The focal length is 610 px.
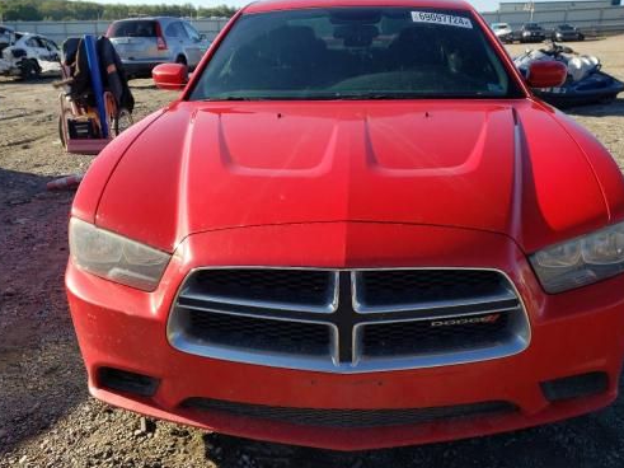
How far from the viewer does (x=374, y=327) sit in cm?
180

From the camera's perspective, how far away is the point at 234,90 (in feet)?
10.1

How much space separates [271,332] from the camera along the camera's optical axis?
1.86 meters

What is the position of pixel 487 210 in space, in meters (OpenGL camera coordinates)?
(0.54, 0.07, -1.86)

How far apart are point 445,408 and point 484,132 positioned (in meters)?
1.08

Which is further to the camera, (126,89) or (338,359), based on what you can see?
(126,89)

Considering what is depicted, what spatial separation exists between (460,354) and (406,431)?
31 centimetres

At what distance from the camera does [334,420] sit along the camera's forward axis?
1886 mm

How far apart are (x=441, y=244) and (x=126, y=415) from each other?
1511 mm

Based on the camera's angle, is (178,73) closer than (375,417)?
No

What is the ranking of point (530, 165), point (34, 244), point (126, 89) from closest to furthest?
point (530, 165) → point (34, 244) → point (126, 89)

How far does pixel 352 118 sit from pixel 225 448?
1395 mm

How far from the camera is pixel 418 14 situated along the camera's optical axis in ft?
11.2

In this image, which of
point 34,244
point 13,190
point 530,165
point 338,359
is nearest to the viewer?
point 338,359

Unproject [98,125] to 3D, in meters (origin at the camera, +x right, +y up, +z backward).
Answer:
(-2.32, 1.18, -6.74)

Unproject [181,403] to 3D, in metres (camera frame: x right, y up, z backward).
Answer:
(-0.41, -0.53, -1.92)

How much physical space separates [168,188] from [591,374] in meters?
1.51

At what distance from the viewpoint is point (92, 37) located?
262 inches

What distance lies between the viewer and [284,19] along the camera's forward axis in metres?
3.48

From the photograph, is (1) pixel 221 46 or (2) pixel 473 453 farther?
(1) pixel 221 46

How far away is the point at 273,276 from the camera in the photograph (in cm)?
181

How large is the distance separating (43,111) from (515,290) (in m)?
11.9

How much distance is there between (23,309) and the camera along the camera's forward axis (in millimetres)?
3452
